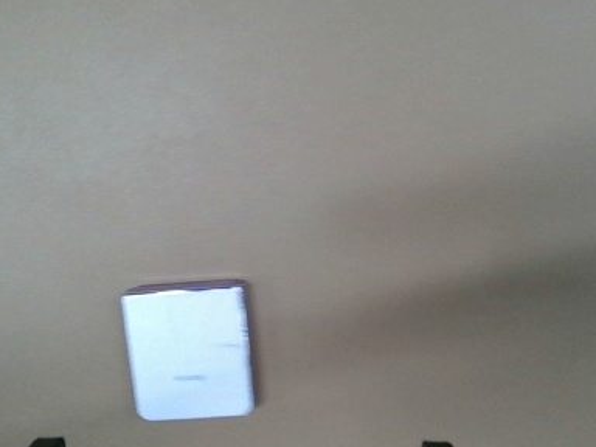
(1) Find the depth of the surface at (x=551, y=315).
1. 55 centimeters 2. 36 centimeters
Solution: 2. 36 centimeters
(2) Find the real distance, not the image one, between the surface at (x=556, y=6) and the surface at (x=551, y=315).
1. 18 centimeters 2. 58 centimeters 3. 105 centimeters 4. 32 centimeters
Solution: 1. 18 centimeters
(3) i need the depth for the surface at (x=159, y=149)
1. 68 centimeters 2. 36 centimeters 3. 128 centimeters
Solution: 2. 36 centimeters
